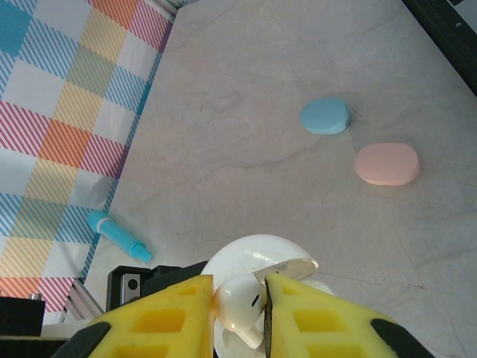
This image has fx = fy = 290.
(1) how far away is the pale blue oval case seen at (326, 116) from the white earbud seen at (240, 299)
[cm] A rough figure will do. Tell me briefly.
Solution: Around 30 cm, point to point.
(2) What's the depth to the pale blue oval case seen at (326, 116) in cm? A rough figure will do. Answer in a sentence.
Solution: I'd say 35 cm.
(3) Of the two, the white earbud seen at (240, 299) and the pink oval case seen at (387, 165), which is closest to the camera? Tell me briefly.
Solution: Closer: the white earbud
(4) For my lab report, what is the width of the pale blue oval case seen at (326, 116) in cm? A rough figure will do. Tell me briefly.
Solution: 6 cm wide.
